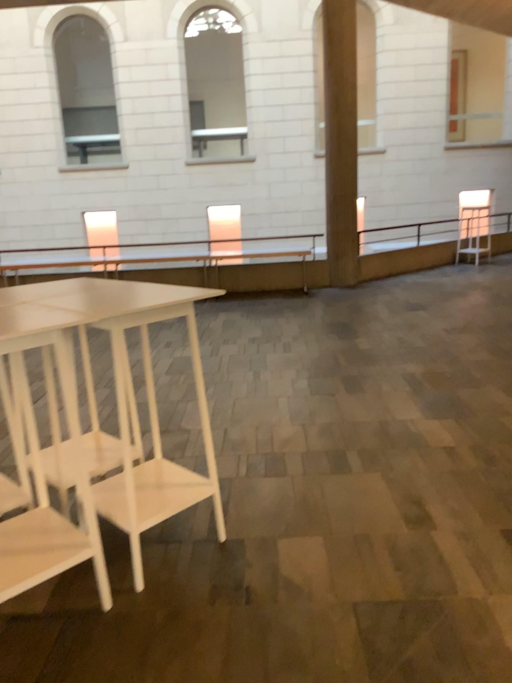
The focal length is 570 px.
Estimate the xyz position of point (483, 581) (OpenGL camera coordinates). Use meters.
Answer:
(0.92, -1.00, -2.29)

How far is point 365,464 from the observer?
3.37 m

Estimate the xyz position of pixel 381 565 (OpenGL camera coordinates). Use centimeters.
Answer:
(54, -99, -242)

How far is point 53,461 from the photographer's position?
288 centimetres

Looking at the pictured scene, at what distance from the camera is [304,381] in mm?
4941

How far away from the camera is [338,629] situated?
6.80 feet

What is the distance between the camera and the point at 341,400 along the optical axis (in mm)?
4465

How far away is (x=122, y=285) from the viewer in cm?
257

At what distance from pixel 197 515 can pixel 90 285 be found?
1248 mm

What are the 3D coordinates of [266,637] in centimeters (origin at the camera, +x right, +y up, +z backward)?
(4, -110, -206)

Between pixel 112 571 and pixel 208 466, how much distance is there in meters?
0.61

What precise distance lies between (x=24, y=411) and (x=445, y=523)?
80.0 inches

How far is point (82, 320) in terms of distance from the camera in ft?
7.13

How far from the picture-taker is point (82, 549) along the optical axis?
2.15 metres

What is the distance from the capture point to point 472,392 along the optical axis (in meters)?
4.47

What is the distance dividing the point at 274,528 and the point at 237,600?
521mm

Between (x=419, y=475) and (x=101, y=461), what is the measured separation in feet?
5.73

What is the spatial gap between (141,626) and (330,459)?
64.5 inches
